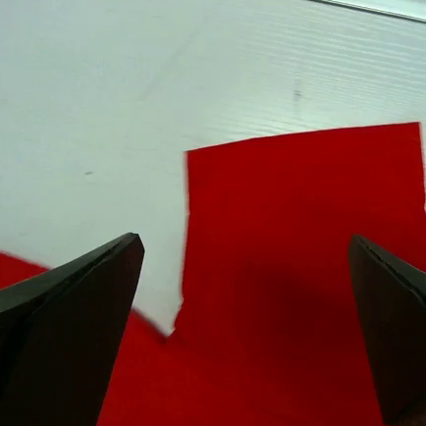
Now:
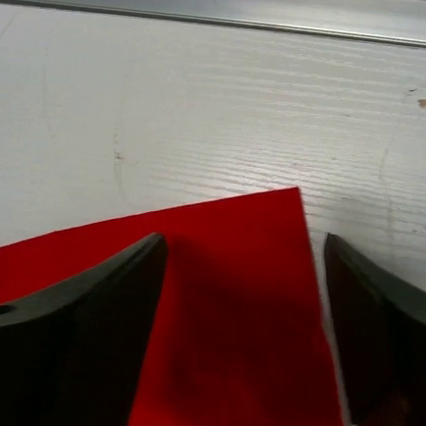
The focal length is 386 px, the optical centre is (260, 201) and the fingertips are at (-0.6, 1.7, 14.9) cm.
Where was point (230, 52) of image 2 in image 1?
[377, 31]
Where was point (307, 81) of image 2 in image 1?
out of view
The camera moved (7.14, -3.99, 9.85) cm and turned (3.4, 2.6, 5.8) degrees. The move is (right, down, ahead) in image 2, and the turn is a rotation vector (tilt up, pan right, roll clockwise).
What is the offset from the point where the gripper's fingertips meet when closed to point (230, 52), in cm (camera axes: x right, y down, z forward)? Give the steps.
Same point in image 1: (377, 31)
Lens distortion: small
With the camera's turn undone = (377, 31) rotated by (-3.4, -2.6, -5.8) degrees = (340, 50)
Parallax in x = 340 - 230 = 110 px
Pixels from centre = 340 - 260 = 80 px
Depth = (focal length * move right - pixels from centre * move ahead) / parallax = (386 * 7.14 - 80 * 9.85) / 110 = (2756.04 - 788) / 110 = 1968.04 / 110 = 17.9 cm
Right of the camera = (x - centre x) * depth / focal length = (230 - 260) * 17.9 / 386 = -1.4 cm
Down from the camera = (y - centre y) * depth / focal length = (52 - 201) * 17.9 / 386 = -6.9 cm
From the fingertips = (right, down, depth) - fingertips = (-1.4, -6.9, 17.9) - (-0.6, 1.7, 14.9) = (-0.8, -8.6, 3.0) cm
Would the fingertips close on that exact spot? no
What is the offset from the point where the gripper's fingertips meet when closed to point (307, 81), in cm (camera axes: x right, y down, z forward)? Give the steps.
Same point in image 1: out of view, so can't triangulate
Depth by eye ~ 16.2 cm
Right of the camera = (x - centre x) * depth / focal length = (307 - 260) * 16.2 / 386 = 2.0 cm
Down from the camera = (y - centre y) * depth / focal length = (81 - 201) * 16.2 / 386 = -5.0 cm
From the fingertips = (right, down, depth) - fingertips = (2.0, -5.0, 16.2) - (-0.6, 1.7, 14.9) = (2.6, -6.7, 1.3) cm
Would the fingertips close on that exact spot? no
